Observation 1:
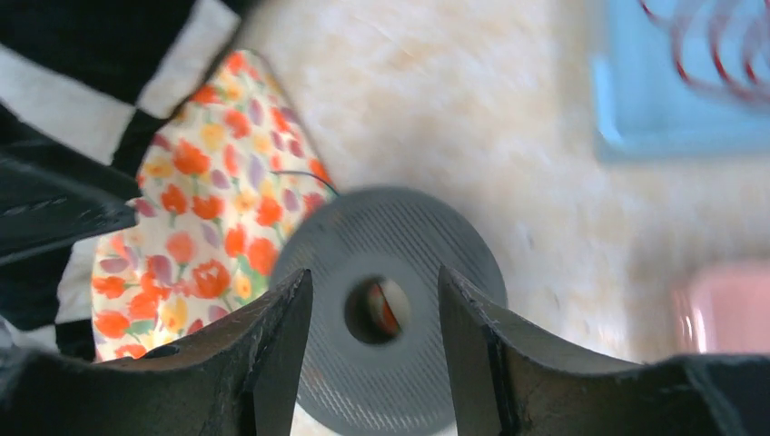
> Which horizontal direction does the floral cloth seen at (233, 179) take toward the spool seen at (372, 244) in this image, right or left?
right
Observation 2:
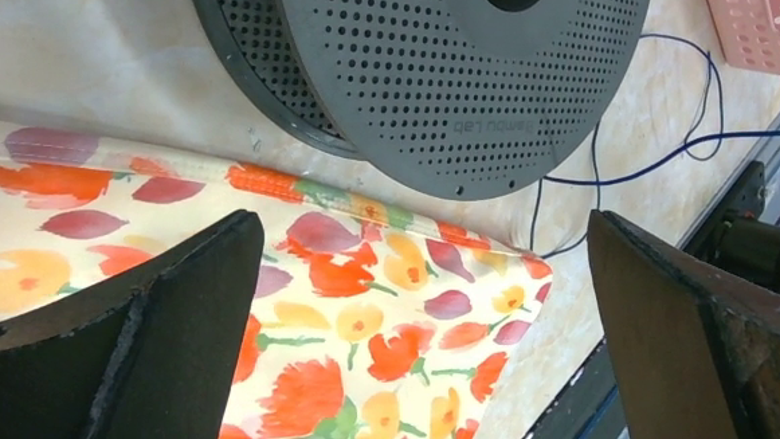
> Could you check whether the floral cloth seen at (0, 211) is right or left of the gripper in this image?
left
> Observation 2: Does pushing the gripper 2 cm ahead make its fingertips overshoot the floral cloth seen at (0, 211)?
yes
